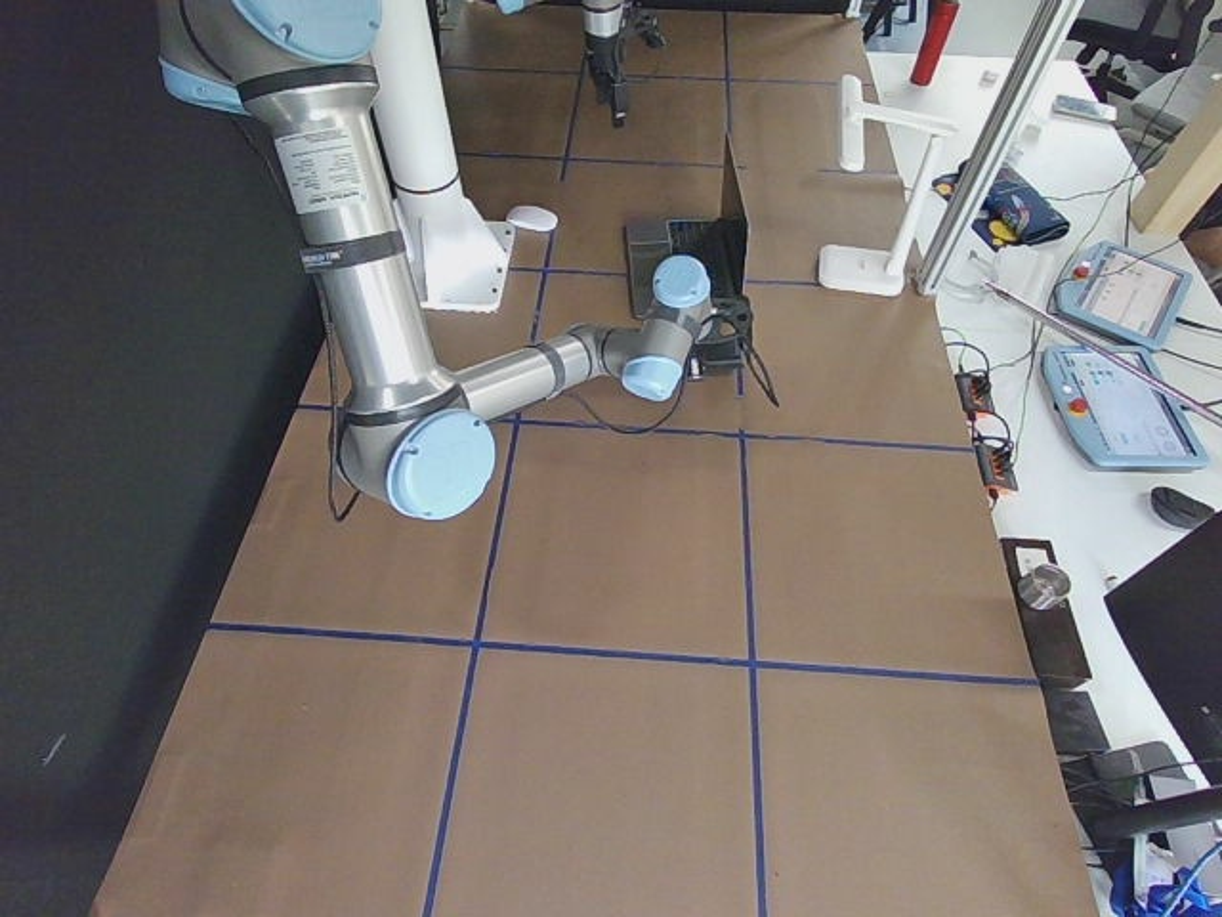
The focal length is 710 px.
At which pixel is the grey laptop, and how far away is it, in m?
(720, 243), 1.518 m
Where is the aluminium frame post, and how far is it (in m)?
(1035, 65), 1.053 m
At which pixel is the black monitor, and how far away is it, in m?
(1167, 616), 0.901 m
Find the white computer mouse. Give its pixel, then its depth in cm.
(537, 218), 154.5 cm
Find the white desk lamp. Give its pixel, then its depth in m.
(844, 270), 1.451 m
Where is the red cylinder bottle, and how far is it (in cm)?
(938, 29), 200.9 cm
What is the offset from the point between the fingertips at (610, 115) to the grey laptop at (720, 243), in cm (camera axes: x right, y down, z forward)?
23.8, 23.2, 9.3
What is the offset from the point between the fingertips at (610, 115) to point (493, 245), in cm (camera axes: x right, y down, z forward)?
-23.9, 25.6, 2.1
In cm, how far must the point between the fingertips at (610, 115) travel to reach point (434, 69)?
41.0
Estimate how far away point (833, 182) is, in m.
1.649
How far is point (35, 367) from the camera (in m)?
0.787
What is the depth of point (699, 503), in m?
1.156
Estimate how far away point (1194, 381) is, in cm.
144.5
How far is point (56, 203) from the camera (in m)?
0.786
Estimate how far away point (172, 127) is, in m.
0.980
